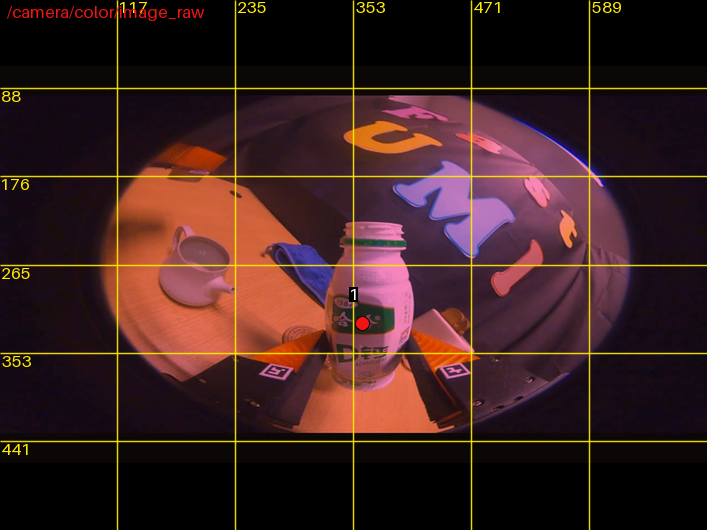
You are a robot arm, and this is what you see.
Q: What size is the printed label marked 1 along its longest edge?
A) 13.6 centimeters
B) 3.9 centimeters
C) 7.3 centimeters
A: B
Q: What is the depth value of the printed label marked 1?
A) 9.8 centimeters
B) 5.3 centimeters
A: A
